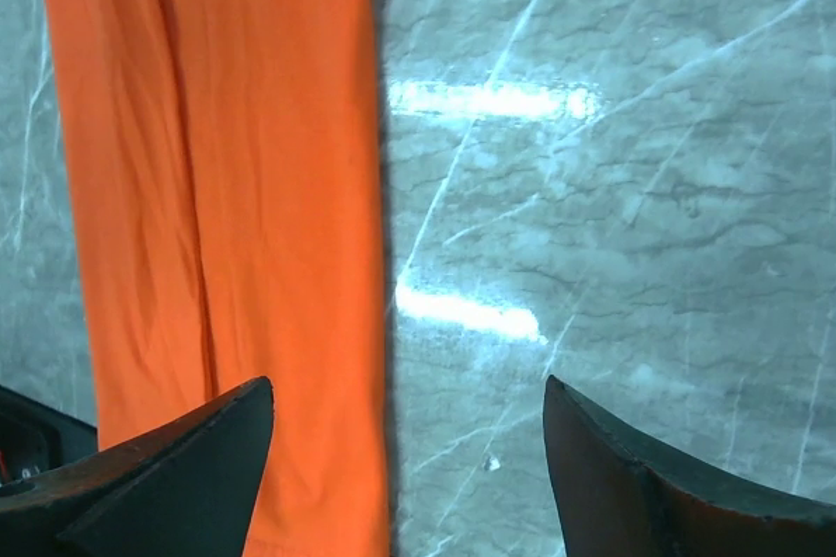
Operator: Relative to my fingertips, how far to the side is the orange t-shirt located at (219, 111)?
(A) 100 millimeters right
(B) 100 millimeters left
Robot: B
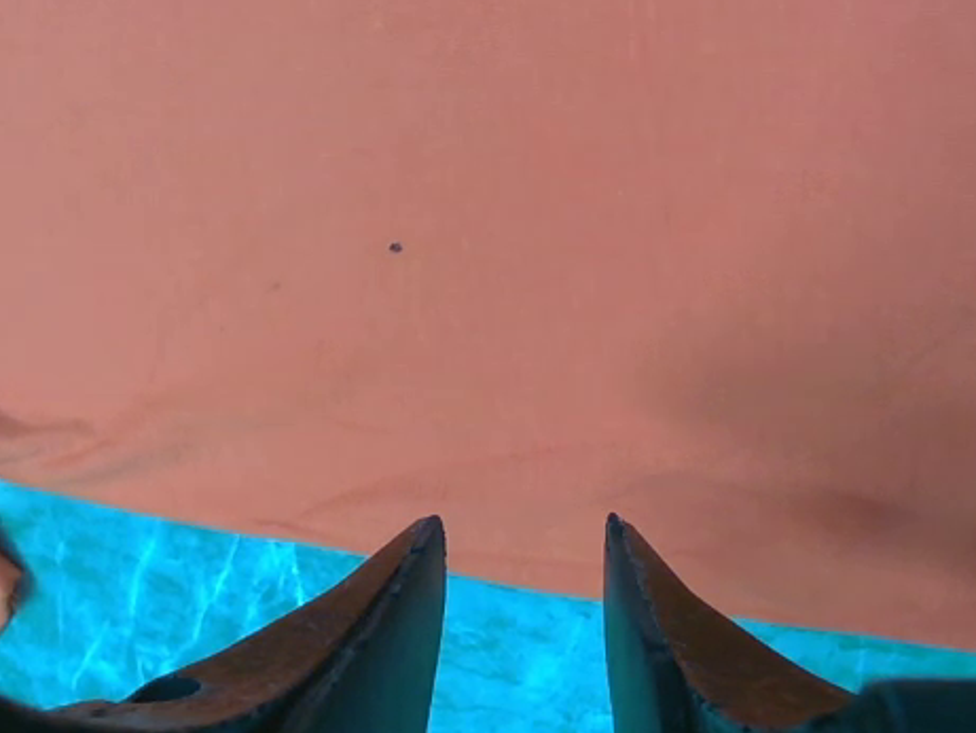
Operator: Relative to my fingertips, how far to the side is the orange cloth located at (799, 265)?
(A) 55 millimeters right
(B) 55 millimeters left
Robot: A
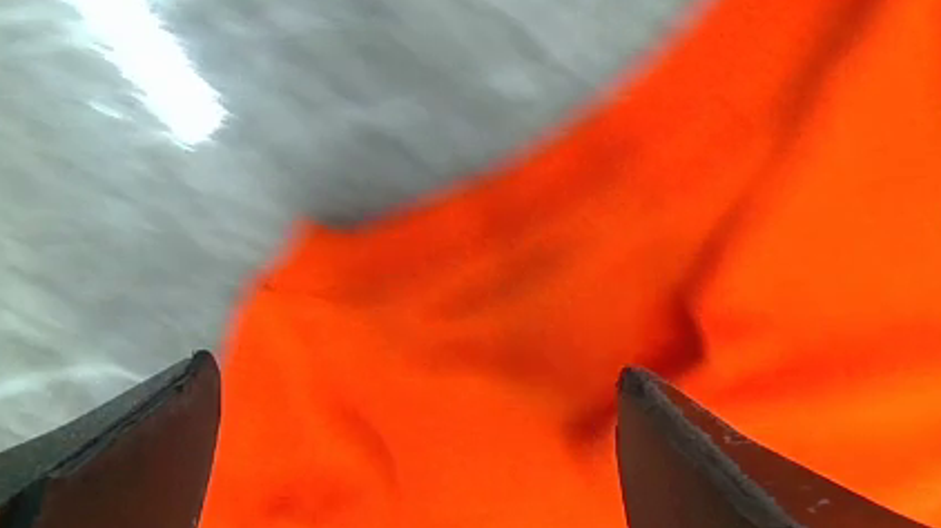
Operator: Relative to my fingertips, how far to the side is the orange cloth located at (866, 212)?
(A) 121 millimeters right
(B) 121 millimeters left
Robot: A
